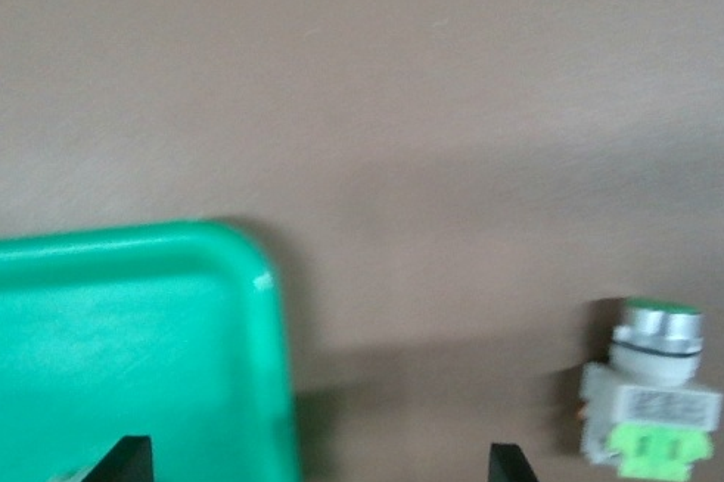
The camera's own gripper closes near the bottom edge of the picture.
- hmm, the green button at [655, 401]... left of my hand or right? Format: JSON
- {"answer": "right"}
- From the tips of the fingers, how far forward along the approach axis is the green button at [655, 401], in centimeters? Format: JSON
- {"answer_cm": 3.7}
